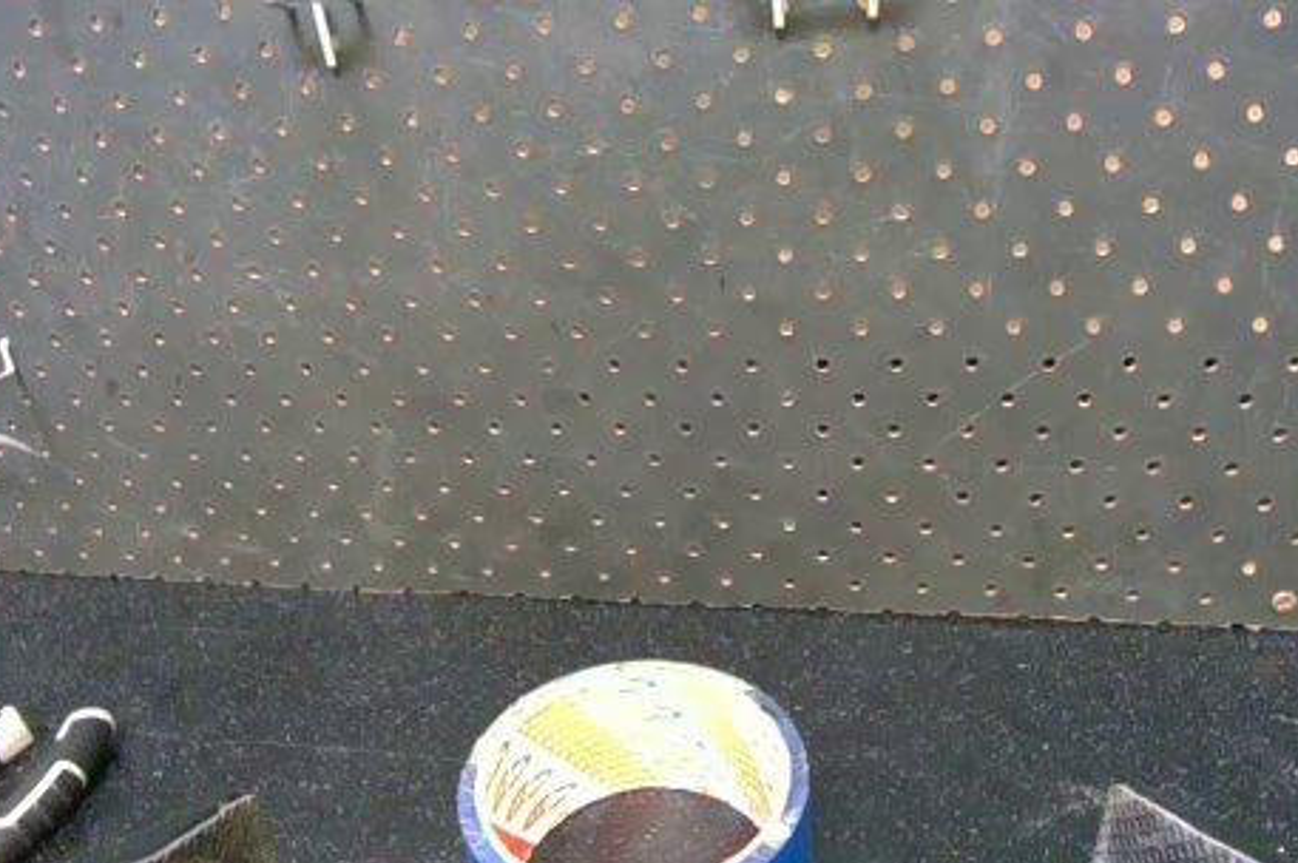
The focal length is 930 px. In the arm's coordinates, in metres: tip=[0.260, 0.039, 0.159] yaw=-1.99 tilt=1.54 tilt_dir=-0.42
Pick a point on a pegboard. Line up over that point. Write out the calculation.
Pegboard: pixel (1043, 310)
Spot straight below the gripper: below the picture
Error right in the picture ≈ 0.115 m
Error up in the picture ≈ 0.233 m
Picture right, in the arm's axes = (cos(yaw), sin(yaw)) = (cos(-1.99), sin(-1.99)) = (-0.407, -0.913)
Picture up, in the arm's axes = (-sin(yaw), cos(yaw)) = (0.913, -0.407)
Move = error right × picture right + error up × picture up = 0.115 × (-0.407, -0.913) + 0.233 × (0.913, -0.407) = (0.166, -0.200) m
New position = tip + move = (0.260, 0.039) + (0.166, -0.200) = (0.426, -0.161) m
Length of the move = √(0.166² + (-0.200)²) = 0.260 m
Lined up to begin with (within 0.02 m)? 0.260 ≥ 0.02, so no
